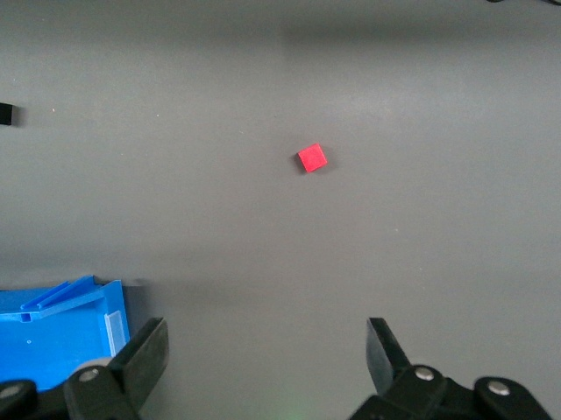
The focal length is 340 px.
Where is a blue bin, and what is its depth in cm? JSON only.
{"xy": [65, 325], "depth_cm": 63.0}
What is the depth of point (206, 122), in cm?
56.7
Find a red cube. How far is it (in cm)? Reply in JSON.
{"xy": [312, 157], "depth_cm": 54.1}
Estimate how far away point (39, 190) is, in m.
0.60
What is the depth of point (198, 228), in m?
0.60
